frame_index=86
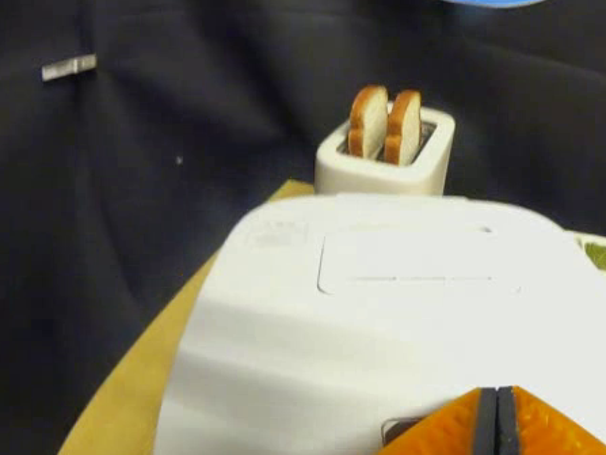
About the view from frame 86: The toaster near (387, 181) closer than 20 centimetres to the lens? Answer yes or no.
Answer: no
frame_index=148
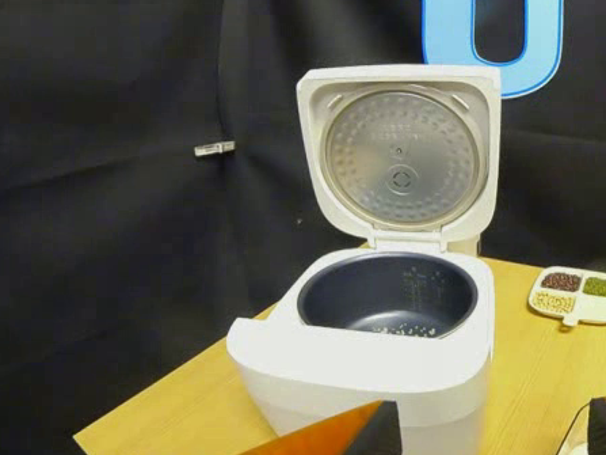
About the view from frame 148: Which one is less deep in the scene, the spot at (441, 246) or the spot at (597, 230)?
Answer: the spot at (441, 246)
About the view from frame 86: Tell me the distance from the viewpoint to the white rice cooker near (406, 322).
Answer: 20 centimetres
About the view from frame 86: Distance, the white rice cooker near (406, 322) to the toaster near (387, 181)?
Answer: 23 centimetres
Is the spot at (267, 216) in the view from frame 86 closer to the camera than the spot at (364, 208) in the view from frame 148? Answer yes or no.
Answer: yes
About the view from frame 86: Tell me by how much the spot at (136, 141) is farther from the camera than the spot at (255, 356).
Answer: 57 centimetres
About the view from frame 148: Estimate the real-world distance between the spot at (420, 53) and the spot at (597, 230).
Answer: 54 centimetres
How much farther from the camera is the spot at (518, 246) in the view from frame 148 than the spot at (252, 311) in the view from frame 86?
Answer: 59 centimetres
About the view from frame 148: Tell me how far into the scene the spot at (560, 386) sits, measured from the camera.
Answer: 43 centimetres
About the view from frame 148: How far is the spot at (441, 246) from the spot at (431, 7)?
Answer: 57 centimetres
